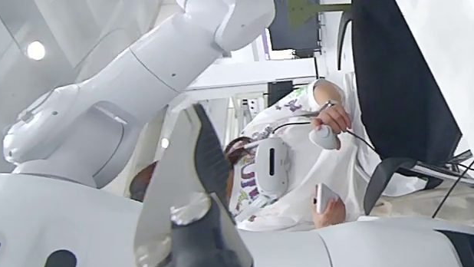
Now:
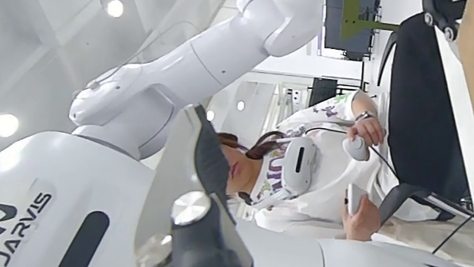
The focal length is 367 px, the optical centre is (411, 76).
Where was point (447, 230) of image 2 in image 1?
[438, 197]
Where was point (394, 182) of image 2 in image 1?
[376, 160]
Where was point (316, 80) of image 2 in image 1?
[270, 84]
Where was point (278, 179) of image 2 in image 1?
[253, 186]
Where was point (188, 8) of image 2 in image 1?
[117, 37]
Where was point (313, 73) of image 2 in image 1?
[265, 78]
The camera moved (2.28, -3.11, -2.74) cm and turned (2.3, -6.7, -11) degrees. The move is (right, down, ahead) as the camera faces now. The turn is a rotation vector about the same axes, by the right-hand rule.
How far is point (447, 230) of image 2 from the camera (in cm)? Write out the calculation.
Same point in image 1: (438, 197)
Lens distortion: small
Without the rotation = (438, 197) rotated by (-2.3, 6.7, 11) degrees = (456, 222)
Parallax in x = 456 - 447 = 9 px, too small to triangulate
Estimated depth ≈ 94.6 cm
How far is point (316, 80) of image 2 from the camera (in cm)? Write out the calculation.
Same point in image 1: (270, 84)
Lens distortion: small
Without the rotation = (270, 84) rotated by (-2.3, 6.7, 11) degrees = (317, 76)
Parallax in y = 76 - 80 = -4 px, too small to triangulate
Estimated depth ≈ 548.7 cm
